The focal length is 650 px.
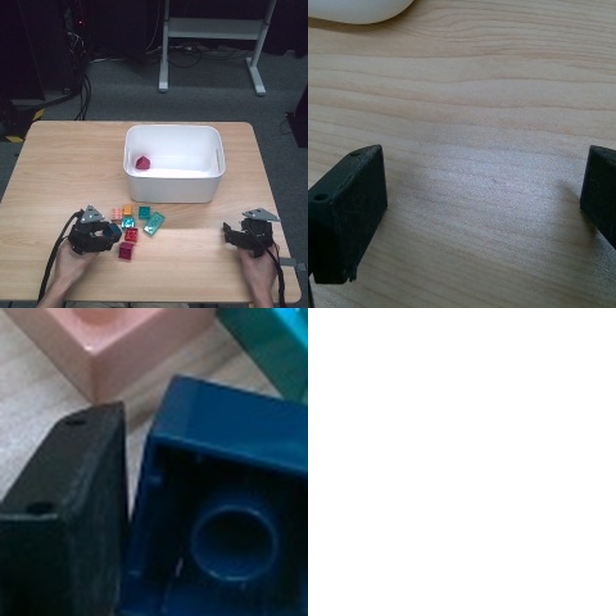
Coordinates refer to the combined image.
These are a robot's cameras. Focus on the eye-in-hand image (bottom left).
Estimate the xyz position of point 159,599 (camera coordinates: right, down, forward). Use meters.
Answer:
(0.001, 0.019, 0.091)

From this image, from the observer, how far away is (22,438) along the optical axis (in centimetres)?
12.3

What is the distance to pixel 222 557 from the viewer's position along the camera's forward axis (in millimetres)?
90

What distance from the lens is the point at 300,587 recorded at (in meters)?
0.091

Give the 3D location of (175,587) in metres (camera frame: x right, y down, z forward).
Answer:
(0.003, 0.017, 0.093)

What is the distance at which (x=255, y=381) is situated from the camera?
0.427 feet

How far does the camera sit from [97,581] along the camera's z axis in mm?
79

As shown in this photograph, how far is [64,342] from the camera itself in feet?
0.378

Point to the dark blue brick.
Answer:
(237, 516)

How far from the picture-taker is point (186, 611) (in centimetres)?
9.1

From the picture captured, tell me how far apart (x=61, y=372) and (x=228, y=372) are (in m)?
0.033

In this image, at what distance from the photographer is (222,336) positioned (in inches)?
5.27
